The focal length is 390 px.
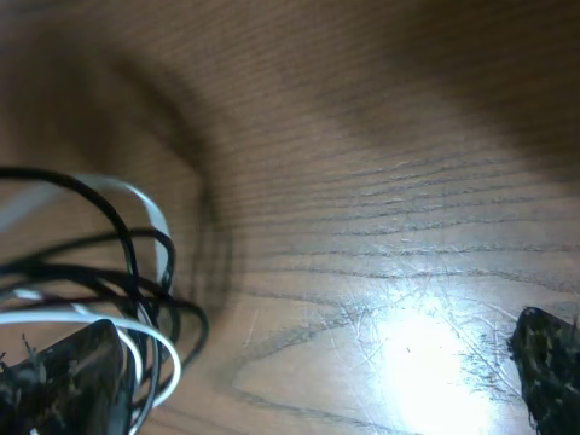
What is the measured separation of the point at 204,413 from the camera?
0.792 ft

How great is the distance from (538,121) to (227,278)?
0.158 m

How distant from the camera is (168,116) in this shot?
208mm

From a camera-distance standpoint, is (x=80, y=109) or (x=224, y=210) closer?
(x=224, y=210)

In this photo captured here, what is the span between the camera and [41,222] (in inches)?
10.93

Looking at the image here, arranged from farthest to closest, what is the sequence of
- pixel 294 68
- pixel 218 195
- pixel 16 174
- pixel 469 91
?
1. pixel 16 174
2. pixel 218 195
3. pixel 294 68
4. pixel 469 91

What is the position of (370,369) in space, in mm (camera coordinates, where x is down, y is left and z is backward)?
(71, -38, -183)

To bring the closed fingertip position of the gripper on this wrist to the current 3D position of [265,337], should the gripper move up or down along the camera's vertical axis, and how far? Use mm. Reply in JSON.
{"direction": "down", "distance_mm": 29}

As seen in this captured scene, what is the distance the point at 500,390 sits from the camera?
0.157 metres

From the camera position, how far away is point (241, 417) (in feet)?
0.748

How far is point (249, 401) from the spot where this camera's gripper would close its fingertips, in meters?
0.148

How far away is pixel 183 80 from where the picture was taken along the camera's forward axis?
0.199 metres

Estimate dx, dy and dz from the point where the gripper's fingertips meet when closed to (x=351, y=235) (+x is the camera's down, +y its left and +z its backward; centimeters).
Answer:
(-2.7, -2.4, -7.9)

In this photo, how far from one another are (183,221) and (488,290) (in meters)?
0.154

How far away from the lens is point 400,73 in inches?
5.94

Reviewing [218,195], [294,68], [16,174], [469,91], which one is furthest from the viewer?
[16,174]

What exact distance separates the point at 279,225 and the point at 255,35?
0.087m

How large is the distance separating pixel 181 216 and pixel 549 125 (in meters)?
0.175

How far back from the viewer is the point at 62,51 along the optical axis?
0.235 m

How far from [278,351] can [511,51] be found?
0.555 feet

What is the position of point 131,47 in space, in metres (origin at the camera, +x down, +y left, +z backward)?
(-0.090, 0.084, -0.210)

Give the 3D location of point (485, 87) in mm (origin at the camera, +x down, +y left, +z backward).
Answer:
(-47, -71, -138)

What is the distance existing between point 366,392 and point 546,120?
0.459 ft

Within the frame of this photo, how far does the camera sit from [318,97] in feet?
0.552

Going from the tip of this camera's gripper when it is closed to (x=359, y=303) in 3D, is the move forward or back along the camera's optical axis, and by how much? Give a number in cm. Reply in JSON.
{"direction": "forward", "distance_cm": 8.4}

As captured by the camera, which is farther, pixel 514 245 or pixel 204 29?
pixel 204 29

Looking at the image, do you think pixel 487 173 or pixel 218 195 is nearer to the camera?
pixel 487 173
